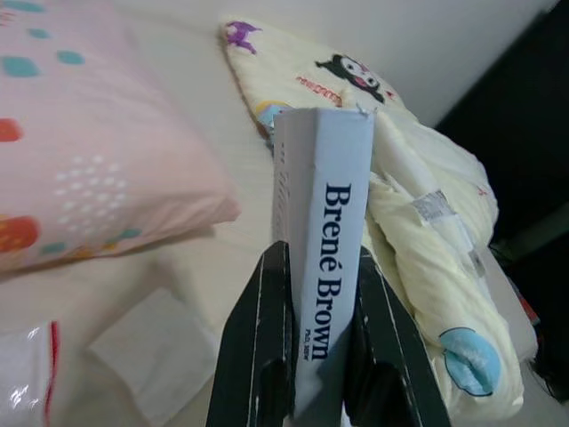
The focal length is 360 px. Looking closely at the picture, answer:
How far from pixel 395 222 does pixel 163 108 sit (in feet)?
1.25

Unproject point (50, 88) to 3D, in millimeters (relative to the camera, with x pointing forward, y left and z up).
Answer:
(323, 215, 113)

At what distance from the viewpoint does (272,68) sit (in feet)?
2.85

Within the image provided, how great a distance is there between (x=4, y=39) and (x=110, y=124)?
0.11 meters

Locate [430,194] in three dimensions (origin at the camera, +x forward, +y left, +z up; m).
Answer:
(0.621, -0.243, 0.034)

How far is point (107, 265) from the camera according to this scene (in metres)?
0.38

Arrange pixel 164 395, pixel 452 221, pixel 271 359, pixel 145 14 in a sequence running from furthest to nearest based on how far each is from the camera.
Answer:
pixel 145 14, pixel 452 221, pixel 164 395, pixel 271 359

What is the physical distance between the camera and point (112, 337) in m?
0.34

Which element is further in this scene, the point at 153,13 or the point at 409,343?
the point at 153,13

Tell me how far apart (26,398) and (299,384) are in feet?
1.04

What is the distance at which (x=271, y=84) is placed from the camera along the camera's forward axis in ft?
2.71

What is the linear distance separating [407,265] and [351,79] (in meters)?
0.65

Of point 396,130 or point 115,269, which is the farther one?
point 396,130

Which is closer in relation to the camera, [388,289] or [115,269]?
[388,289]

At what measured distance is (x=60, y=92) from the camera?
327 mm

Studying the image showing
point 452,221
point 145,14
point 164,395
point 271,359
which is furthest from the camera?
point 145,14

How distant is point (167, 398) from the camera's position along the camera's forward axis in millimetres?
333

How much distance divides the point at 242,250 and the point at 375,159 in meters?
0.36

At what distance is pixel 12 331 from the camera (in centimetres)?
30.7

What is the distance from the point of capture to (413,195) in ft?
2.16

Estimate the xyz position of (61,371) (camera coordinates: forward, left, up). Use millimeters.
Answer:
(307, 193, -134)

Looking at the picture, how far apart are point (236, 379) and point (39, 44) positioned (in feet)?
1.37

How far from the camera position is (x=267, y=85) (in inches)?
32.17
